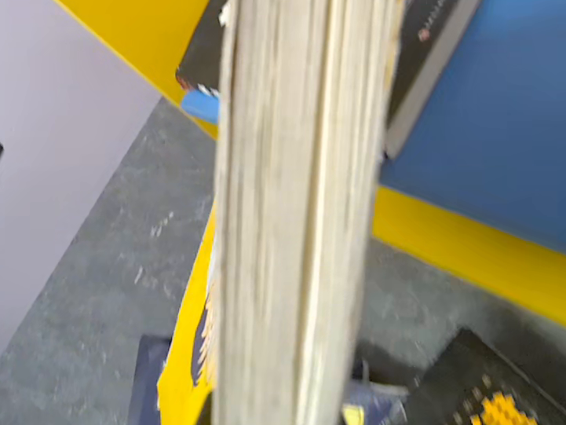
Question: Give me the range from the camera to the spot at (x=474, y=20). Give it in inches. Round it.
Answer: 11 in.

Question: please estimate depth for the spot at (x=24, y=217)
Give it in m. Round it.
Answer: 0.70 m.

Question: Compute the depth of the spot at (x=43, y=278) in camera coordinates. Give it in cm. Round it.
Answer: 75 cm.

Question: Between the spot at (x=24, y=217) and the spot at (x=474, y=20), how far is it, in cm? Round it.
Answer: 62 cm.

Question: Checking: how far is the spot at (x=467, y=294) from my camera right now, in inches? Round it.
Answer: 15 in.

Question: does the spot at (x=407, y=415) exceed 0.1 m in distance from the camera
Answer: Yes.

